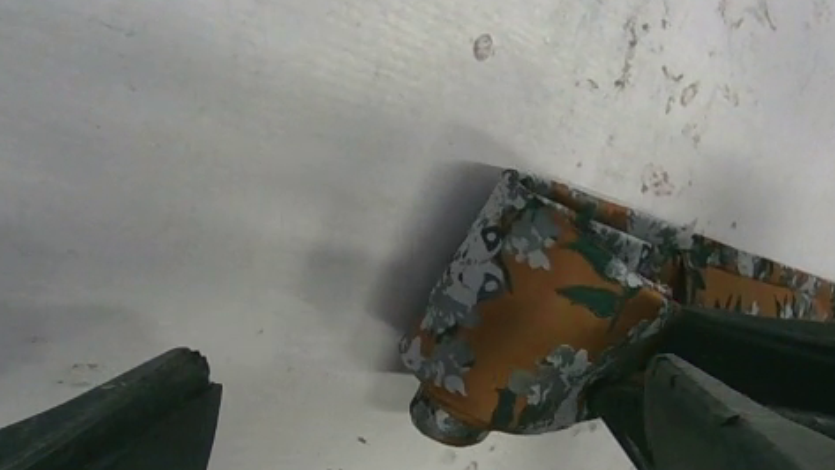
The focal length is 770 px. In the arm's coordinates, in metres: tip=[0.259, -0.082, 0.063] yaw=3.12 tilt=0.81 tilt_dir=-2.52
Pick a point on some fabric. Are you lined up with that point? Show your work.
Fabric: pixel (572, 274)
Spot straight below the gripper: (284, 272)
Error right in the picture ≈ 0.051 m
Error up in the picture ≈ 0.001 m
Picture right, in the arm's axes = (cos(yaw), sin(yaw)) = (cos(3.12), sin(3.12)) = (-1.000, 0.022)
Picture up, in the arm's axes = (-sin(yaw), cos(yaw)) = (-0.022, -1.000)
Move = error right * picture right + error up * picture up = 0.051 * (-1.000, 0.022) + 0.001 * (-0.022, -1.000) = (-0.051, 0.000) m
Target = tip + move = (0.259, -0.082) + (-0.051, 0.000) = (0.208, -0.082) m
Length of the move = sqrt((-0.051)^2 + 0.000^2) = 0.051 m
Lined up (within 0.02 m)? 0.051 >= 0.02, so no
